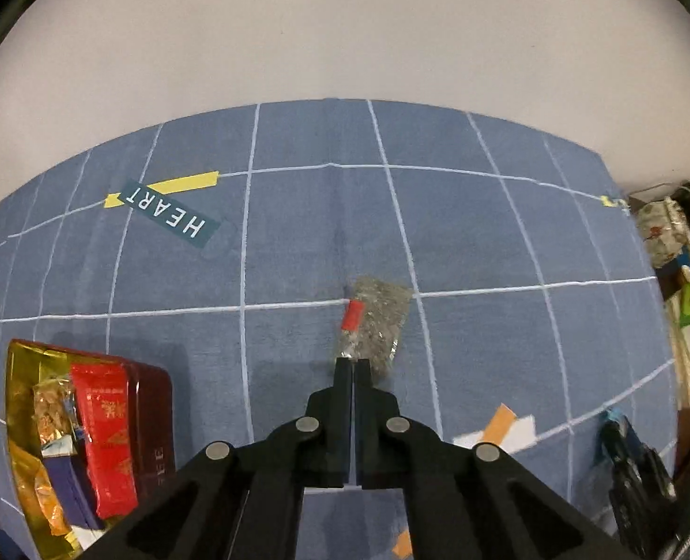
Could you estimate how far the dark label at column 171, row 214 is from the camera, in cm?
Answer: 22.0cm
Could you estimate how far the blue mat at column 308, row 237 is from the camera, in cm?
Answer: 21.8cm
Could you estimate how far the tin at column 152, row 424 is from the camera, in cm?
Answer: 13.3cm
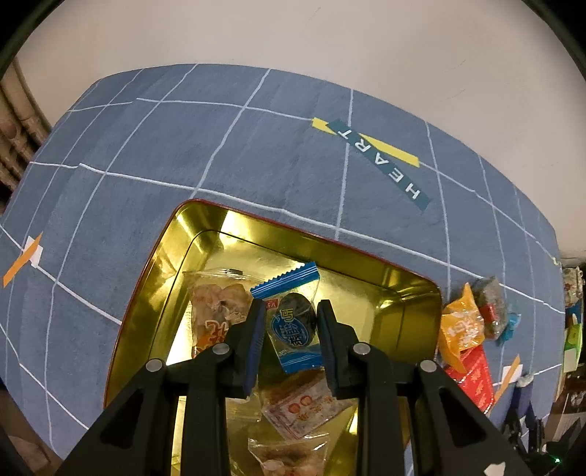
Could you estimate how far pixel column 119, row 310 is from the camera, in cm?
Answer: 13.5cm
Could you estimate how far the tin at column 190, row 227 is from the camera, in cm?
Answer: 13.7cm
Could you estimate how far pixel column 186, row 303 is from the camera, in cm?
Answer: 14.5cm
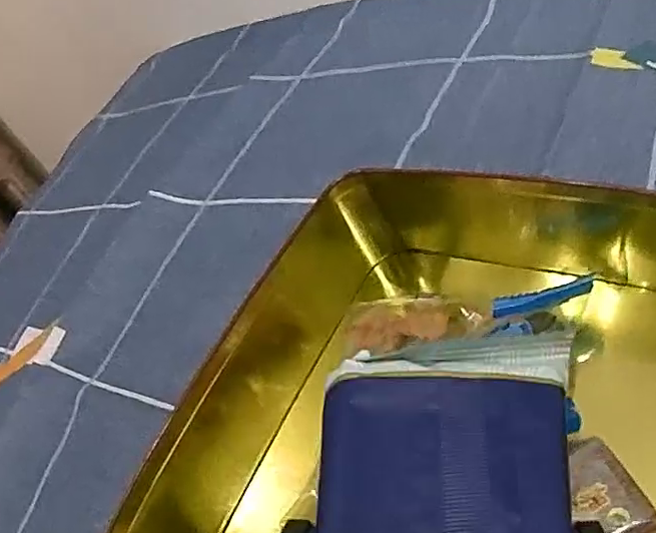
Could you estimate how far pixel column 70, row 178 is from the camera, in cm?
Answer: 52.1cm
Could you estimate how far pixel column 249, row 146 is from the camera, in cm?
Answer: 39.3cm
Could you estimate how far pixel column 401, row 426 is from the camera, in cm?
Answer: 12.0cm
